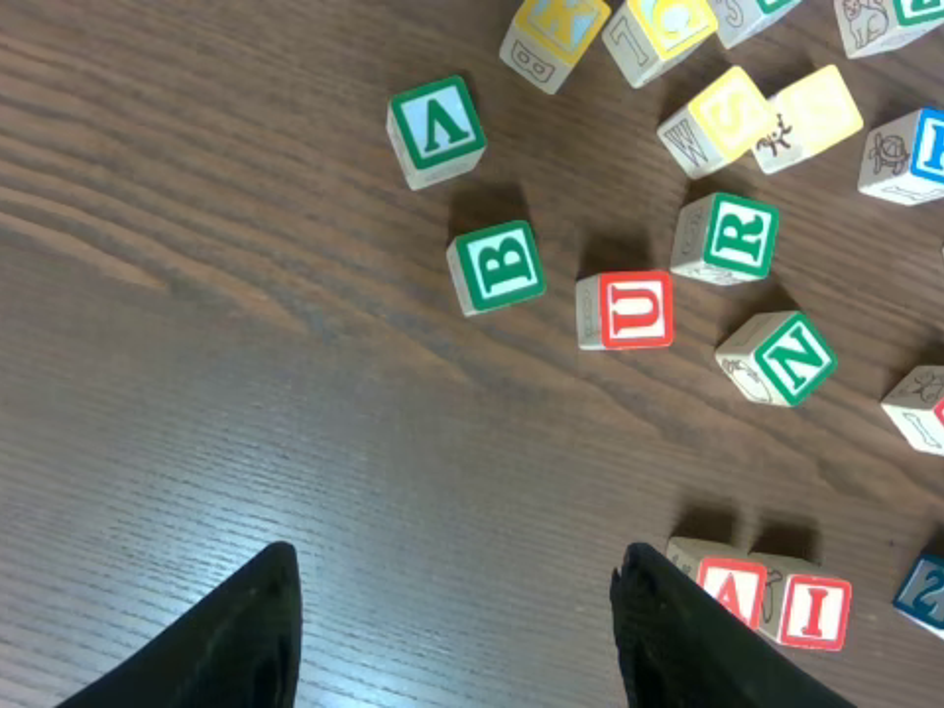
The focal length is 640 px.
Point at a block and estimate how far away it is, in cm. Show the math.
Pixel: (494, 256)
Edges: (452, 279), (538, 256)
Apparent span = √((538 - 452)² + (279 - 256)²) = 89 px
True span ≈ 3.4 cm
Depth = focal length × true span / apparent span = 640 × 3.4 / 89 = 24.4 cm
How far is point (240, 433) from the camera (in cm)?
26.4
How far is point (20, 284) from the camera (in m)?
0.253
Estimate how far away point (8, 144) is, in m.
0.252
